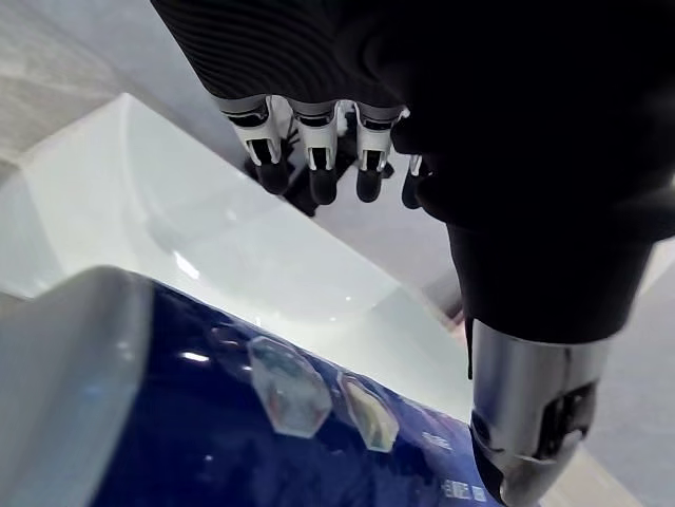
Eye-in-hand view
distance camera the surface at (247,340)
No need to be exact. About 7 cm
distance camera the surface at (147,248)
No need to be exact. About 30 cm
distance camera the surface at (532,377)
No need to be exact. About 7 cm
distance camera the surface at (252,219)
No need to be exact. About 36 cm
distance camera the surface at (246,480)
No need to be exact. About 5 cm
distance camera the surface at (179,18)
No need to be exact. About 7 cm
